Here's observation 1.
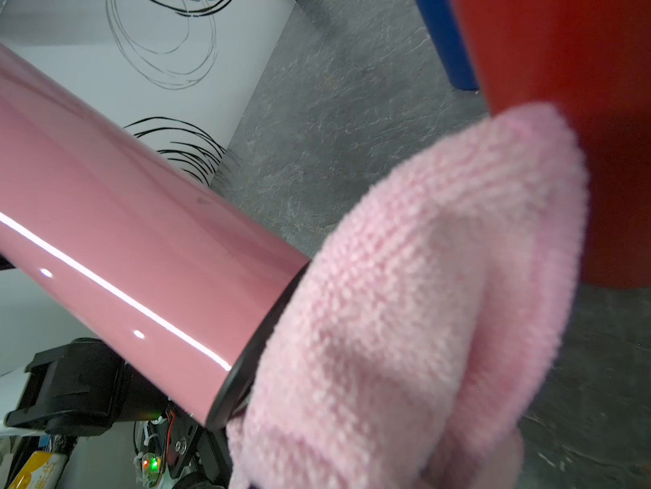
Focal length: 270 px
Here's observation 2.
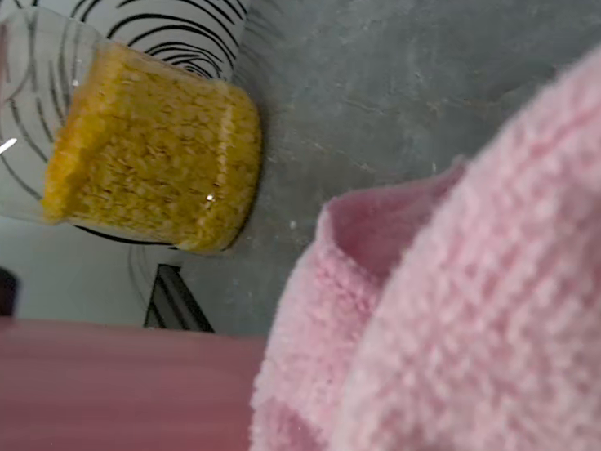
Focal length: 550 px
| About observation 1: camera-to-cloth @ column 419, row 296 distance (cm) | 4.9 |
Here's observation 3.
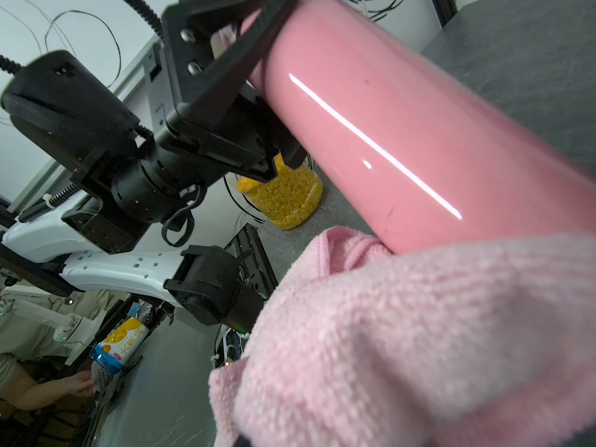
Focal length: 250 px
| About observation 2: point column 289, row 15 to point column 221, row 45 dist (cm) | 17.5 |
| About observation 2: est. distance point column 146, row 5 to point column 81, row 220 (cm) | 25.0 |
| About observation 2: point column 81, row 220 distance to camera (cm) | 46.3 |
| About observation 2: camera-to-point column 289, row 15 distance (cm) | 48.2 |
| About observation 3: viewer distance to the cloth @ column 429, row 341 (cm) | 4.8 |
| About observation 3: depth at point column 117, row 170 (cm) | 20.6 |
